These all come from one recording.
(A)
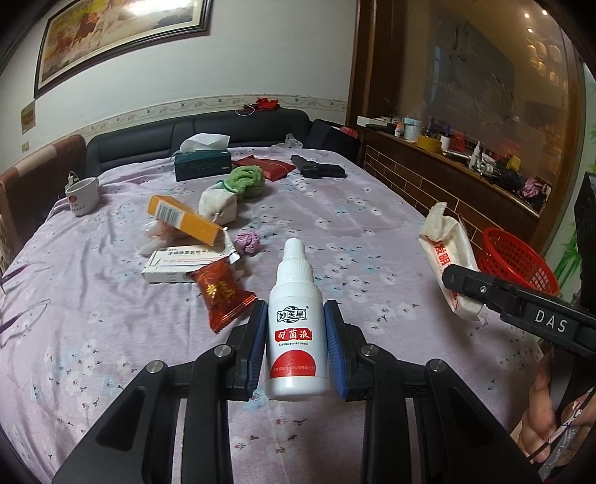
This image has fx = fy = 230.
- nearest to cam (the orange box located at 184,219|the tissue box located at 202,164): the orange box
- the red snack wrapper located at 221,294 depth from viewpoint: 197 millimetres
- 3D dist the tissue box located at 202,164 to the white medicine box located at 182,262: 346 millimetres
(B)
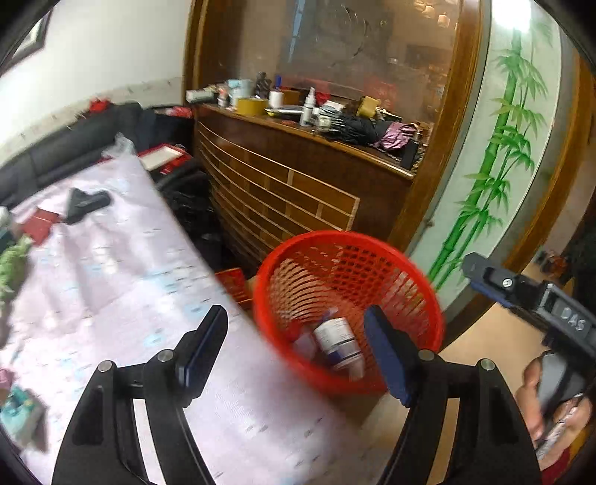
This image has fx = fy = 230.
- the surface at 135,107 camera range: 970 millimetres
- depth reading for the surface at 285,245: 263 millimetres
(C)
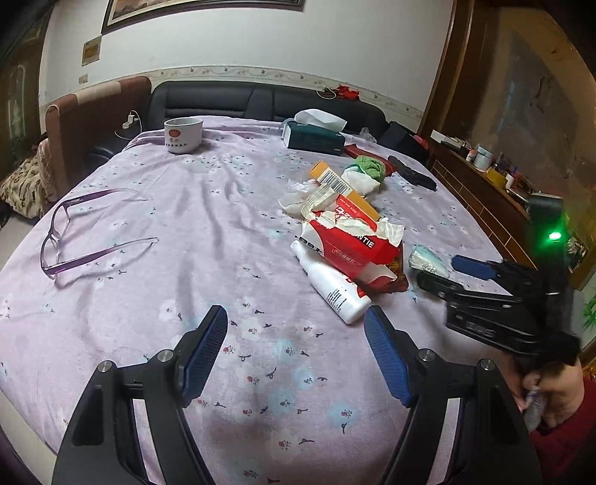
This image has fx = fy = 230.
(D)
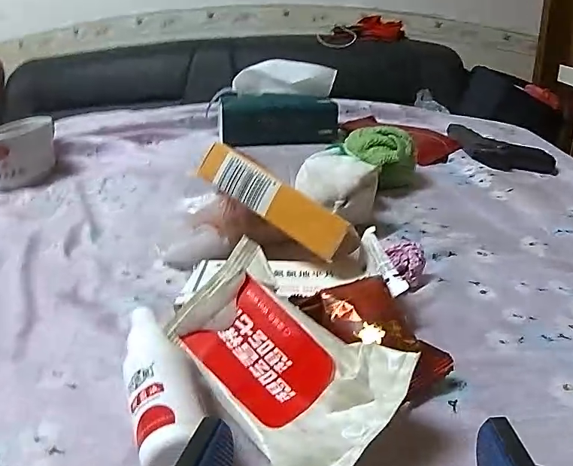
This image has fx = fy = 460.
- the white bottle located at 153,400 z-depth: 155 millimetres
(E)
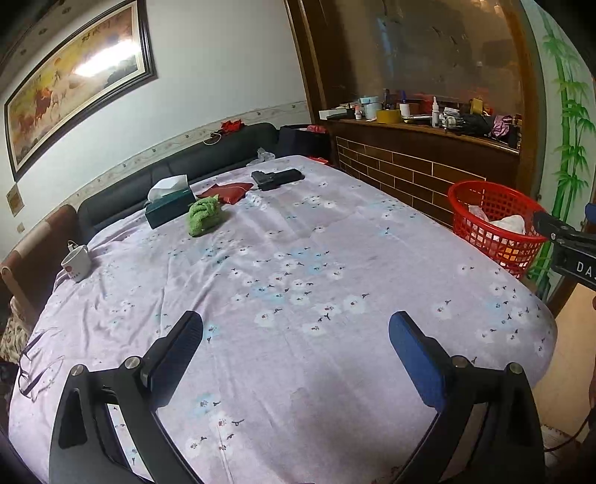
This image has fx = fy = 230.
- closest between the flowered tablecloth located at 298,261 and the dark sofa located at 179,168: the flowered tablecloth
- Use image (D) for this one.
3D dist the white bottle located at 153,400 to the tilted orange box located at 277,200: 142 millimetres
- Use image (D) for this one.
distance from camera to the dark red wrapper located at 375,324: 196 millimetres
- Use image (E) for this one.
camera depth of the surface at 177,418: 142 millimetres
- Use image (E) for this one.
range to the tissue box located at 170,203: 523 millimetres
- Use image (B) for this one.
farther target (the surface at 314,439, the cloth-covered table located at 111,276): the cloth-covered table located at 111,276
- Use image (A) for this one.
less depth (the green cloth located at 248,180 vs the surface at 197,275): the surface at 197,275
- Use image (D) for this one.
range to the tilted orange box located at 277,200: 265 millimetres
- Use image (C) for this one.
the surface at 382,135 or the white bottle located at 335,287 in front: the white bottle located at 335,287
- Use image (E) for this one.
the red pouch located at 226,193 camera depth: 555 millimetres
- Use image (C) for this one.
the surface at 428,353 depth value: 68 millimetres
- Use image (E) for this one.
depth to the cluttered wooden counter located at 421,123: 654 millimetres
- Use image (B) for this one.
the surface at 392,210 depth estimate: 479 millimetres
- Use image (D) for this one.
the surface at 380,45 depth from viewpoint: 1579 millimetres
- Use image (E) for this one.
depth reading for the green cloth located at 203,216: 413 millimetres
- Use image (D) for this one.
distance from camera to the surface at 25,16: 1684 millimetres
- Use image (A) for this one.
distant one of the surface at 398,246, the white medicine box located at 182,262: the surface at 398,246
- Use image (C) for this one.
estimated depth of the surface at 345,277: 199 millimetres
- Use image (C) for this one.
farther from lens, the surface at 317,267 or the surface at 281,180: the surface at 281,180
